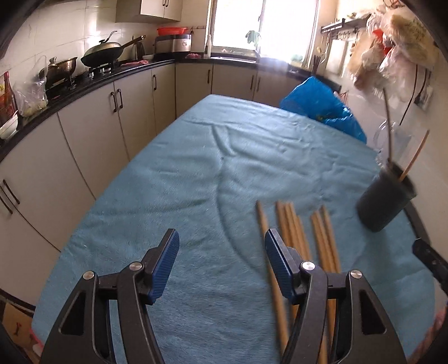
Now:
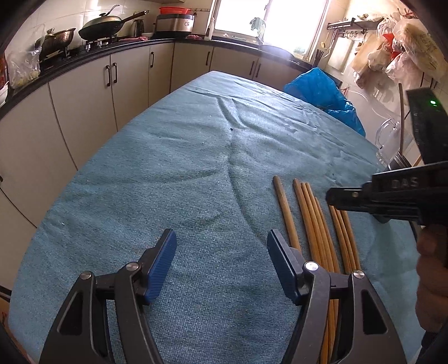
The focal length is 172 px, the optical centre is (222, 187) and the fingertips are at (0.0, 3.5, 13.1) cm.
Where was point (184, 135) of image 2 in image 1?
[179, 169]
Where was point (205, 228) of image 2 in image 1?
[194, 247]
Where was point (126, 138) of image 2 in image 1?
[131, 175]
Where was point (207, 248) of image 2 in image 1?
[195, 263]
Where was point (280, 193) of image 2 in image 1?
[261, 215]
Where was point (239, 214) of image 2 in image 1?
[223, 235]
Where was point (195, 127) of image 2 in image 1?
[189, 159]
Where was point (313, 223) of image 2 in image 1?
[293, 240]
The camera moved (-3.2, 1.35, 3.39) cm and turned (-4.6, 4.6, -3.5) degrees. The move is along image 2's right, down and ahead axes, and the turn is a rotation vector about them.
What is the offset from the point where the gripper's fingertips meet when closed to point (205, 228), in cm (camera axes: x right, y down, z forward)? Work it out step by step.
Match in image 1: (194, 247)
Lens distortion: small
With the camera's turn undone = (194, 247) rotated by (4.6, -4.6, 3.5) degrees = (177, 231)
Parallax in x = 177 - 205 = -28 px
Pixels from centre = 177 - 222 = -45 px
Depth = (focal length * move right - pixels from centre * move ahead) / parallax = (172 * (-3.2) - (-45) * 3.39) / (-28) = (-550.4 - (-152.55)) / (-28) = -397.85 / (-28) = 14.2 cm
Right of the camera = (x - centre x) * depth / focal length = (205 - 222) * 14.2 / 172 = -1.4 cm
Down from the camera = (y - centre y) * depth / focal length = (228 - 187) * 14.2 / 172 = 3.4 cm
Offset = (right, down, depth) - fingertips = (-1.4, 3.4, 14.2) - (0.0, 3.5, 13.1) = (-1.4, -0.1, 1.1) cm
Is that point where the fingertips would close? maybe
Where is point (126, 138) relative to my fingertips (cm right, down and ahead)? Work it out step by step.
Match in image 1: (131, 175)
Lens distortion: too large to triangulate
Estimated depth ~ 17.8 cm
Right of the camera ~ -11.5 cm
Down from the camera ~ -5.9 cm
Offset = (right, down, depth) - fingertips = (-11.5, -5.9, 17.8) - (0.0, 3.5, 13.1) = (-11.5, -9.4, 4.7) cm
Is that point where the fingertips would close? no
